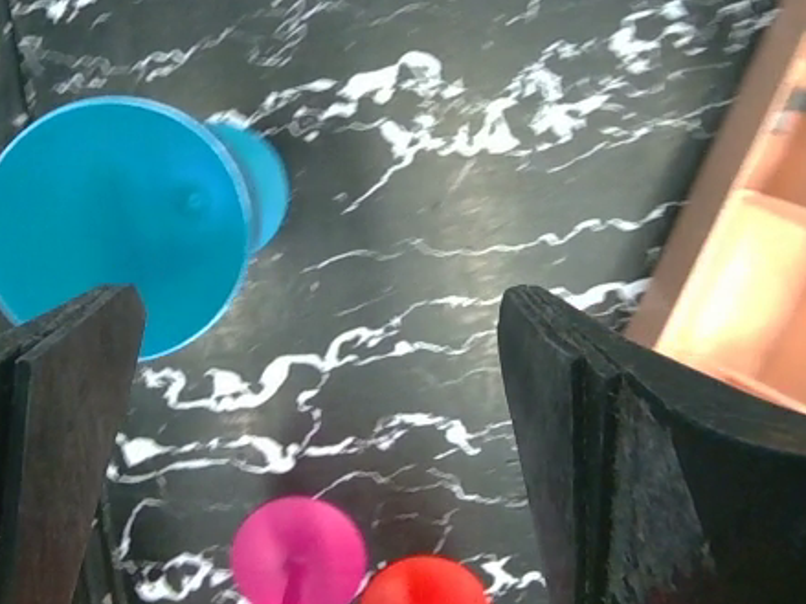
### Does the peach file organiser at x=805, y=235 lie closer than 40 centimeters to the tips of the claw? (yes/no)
Yes.

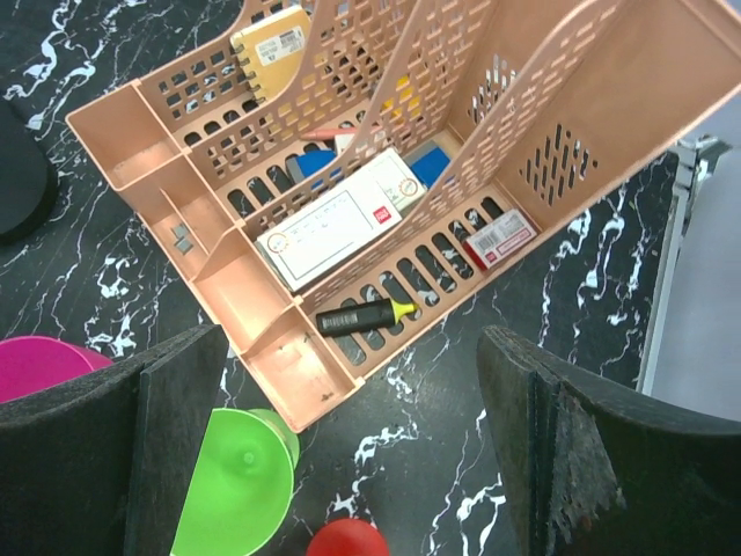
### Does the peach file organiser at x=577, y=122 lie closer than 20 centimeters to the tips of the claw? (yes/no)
No.

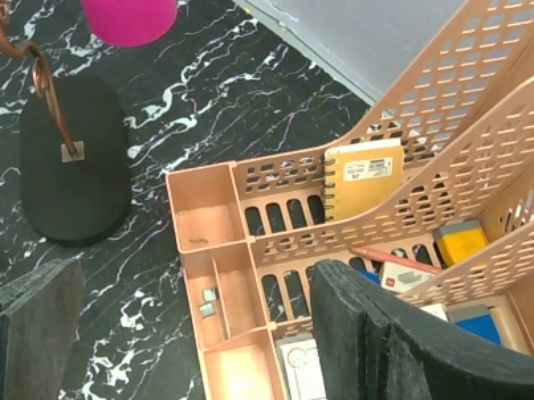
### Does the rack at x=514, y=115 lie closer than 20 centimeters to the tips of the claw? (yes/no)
No.

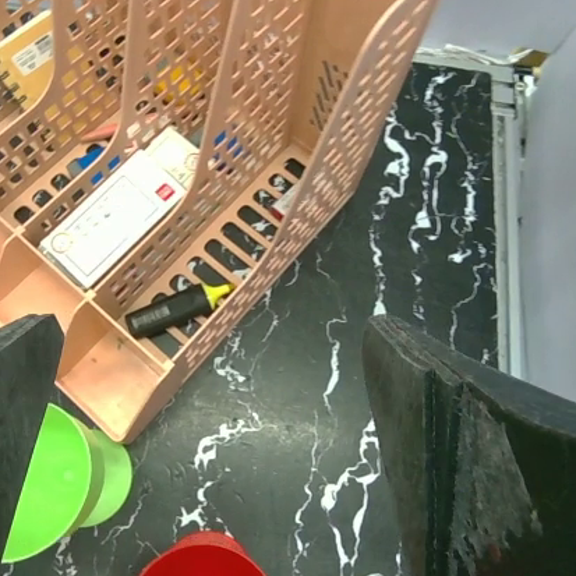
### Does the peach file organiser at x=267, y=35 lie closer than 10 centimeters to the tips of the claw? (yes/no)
No.

